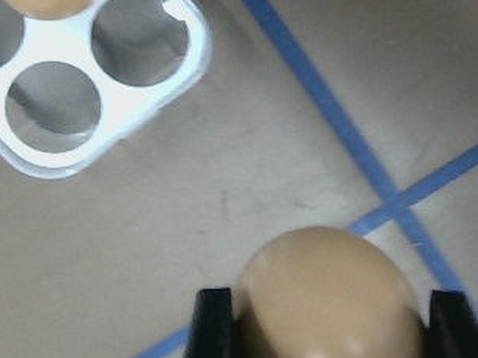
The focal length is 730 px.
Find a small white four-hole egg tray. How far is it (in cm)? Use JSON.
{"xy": [52, 43], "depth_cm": 28.9}
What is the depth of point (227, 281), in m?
0.37
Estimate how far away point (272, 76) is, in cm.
33.3
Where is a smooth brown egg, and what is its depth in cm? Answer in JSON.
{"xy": [326, 335], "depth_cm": 13.5}
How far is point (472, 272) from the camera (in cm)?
37.8
